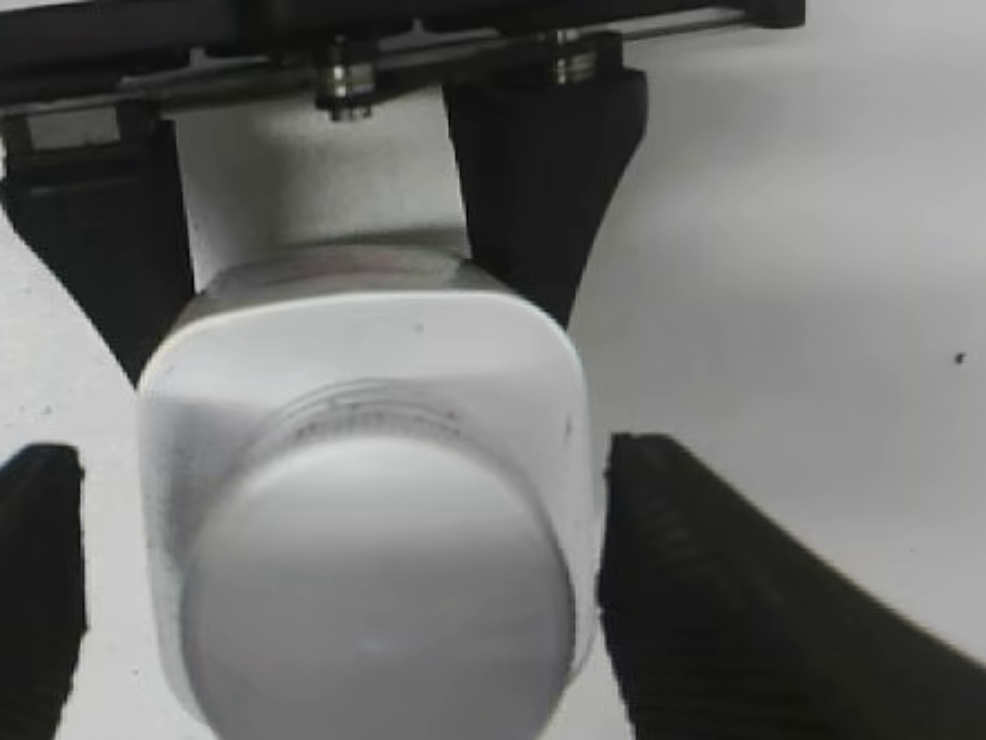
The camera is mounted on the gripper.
fingertips to the cap near (382, 647) under 0.4 in?
nope
